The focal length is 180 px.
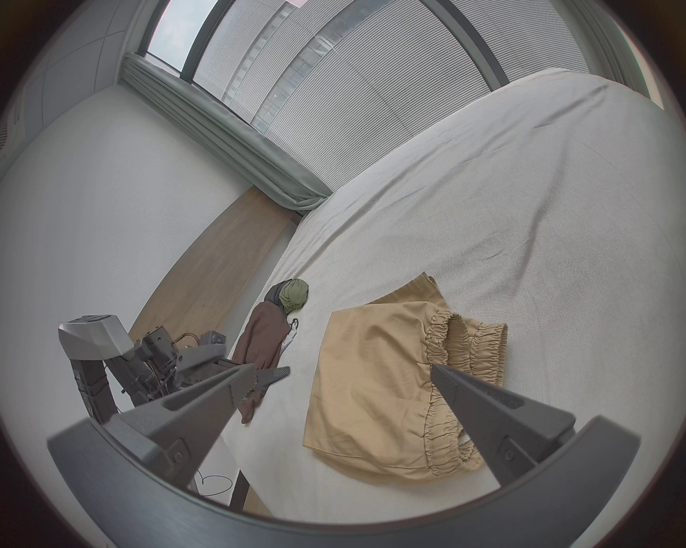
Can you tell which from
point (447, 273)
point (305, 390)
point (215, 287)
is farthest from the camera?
point (215, 287)

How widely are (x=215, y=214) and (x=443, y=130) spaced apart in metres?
1.327

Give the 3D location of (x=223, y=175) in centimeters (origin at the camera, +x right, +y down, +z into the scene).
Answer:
(-87.6, -73.0, 112.5)

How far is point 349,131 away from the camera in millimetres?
988

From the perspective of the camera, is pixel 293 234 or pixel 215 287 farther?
pixel 293 234

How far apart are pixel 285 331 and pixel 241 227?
914 millimetres

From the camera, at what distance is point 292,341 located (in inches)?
18.34

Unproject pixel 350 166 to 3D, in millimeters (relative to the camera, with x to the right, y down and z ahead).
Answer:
(57, -745, 1163)

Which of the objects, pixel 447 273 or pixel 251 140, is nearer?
pixel 447 273

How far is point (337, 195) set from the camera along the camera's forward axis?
1.114 m

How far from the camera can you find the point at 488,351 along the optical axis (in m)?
0.137

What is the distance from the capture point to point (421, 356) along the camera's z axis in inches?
7.32

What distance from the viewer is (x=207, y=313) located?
821mm

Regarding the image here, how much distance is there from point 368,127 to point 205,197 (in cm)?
113.4

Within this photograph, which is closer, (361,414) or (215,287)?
(361,414)

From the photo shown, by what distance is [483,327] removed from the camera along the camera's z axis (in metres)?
0.160

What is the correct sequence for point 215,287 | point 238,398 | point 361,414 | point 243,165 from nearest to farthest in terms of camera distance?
point 238,398 < point 361,414 < point 215,287 < point 243,165

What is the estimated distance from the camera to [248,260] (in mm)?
1068

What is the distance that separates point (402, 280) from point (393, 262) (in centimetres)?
5.6

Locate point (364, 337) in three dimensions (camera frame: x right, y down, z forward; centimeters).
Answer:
(3.2, 8.9, 25.5)

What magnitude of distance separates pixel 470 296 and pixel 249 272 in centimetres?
111.3

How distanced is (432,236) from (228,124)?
4.707ft

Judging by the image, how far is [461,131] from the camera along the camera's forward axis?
47.3cm
